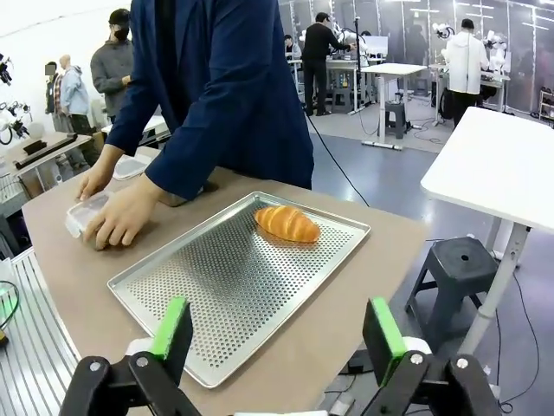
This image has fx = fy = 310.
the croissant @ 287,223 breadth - 6.2 cm
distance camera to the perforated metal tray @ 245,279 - 50.7 cm
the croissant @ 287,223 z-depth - 57.0 cm
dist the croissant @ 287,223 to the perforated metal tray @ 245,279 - 13.2 cm
